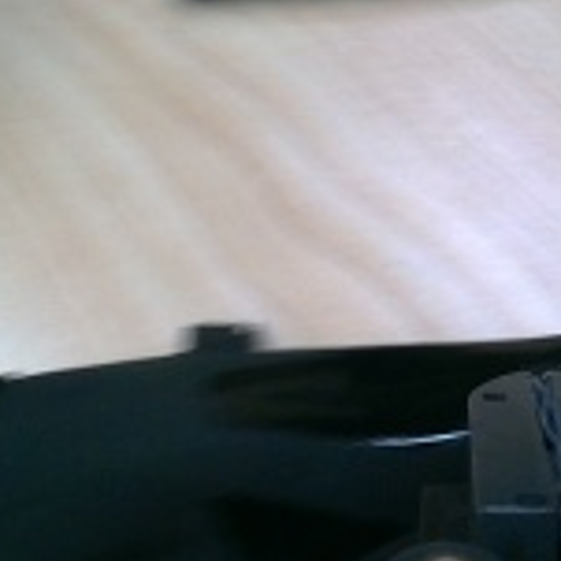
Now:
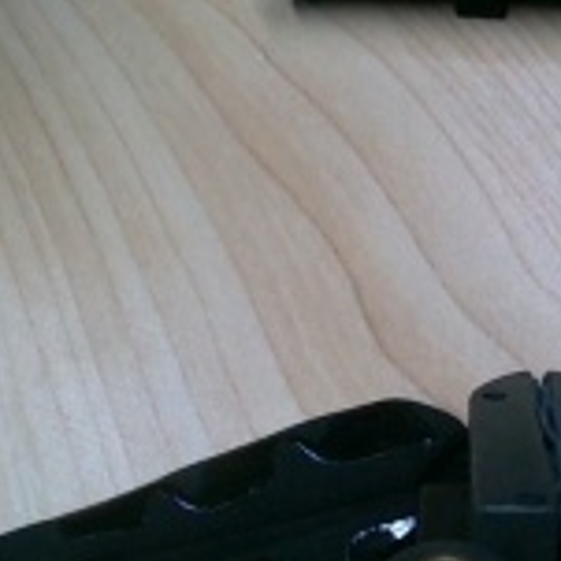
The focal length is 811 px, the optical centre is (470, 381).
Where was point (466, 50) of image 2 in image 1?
[333, 16]
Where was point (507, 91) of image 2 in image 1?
[368, 41]
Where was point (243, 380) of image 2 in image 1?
[195, 267]
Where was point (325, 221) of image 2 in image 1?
[241, 150]
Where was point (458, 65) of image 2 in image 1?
[329, 27]
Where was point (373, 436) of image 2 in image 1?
moved
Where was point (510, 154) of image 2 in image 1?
[376, 85]
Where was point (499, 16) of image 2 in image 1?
out of view
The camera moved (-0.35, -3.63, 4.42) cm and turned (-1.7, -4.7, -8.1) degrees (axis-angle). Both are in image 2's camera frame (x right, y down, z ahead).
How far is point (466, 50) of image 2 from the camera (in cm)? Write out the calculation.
Same point in image 1: (333, 16)
Lens distortion: small
Corrected for the turn = (333, 16) rotated by (1.7, 4.7, 8.1) degrees = (454, -21)
Parallax in y = -21 - 50 = -71 px
Pixels from centre = -21 - 381 = -402 px
Depth = (focal length · move down - pixels from centre · move ahead) / parallax = (811 · (-3.63) - (-402) · 4.42) / (-71) = (-2943.93 - (-1776.84)) / (-71) = -1167.09 / (-71) = 16.4 cm
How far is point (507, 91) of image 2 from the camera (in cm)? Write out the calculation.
Same point in image 1: (368, 41)
Lens distortion: small
Corrected for the turn = (368, 41) rotated by (1.7, 4.7, 8.1) degrees = (485, 8)
Parallax in y = 8 - 91 = -83 px
Pixels from centre = 8 - 381 = -373 px
Depth = (focal length · move down - pixels from centre · move ahead) / parallax = (811 · (-3.63) - (-373) · 4.42) / (-83) = (-2943.93 - (-1648.66)) / (-83) = -1295.27 / (-83) = 15.6 cm
